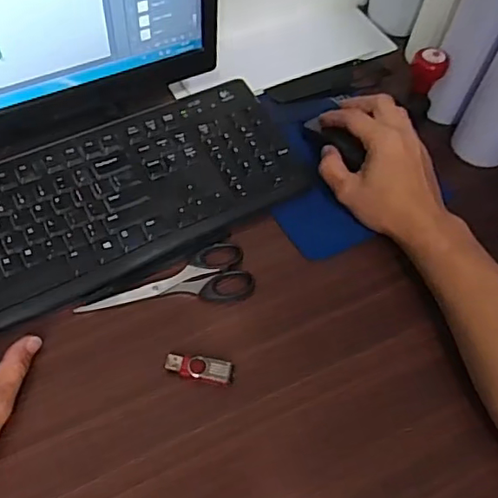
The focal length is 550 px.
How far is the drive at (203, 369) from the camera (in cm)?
44.2
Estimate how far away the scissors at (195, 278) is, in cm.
48.4
